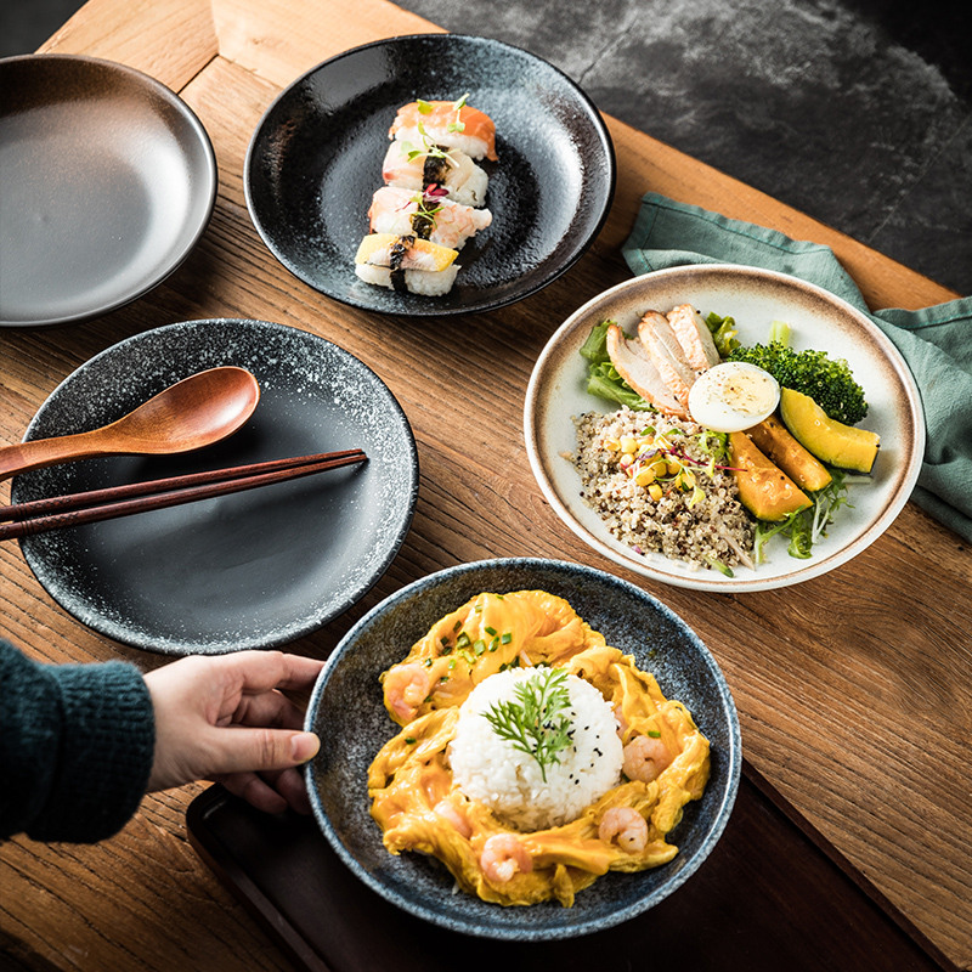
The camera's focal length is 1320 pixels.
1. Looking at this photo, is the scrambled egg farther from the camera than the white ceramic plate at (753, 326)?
nope
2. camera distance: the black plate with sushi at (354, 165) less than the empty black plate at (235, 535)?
nope
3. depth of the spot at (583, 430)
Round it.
~77 cm
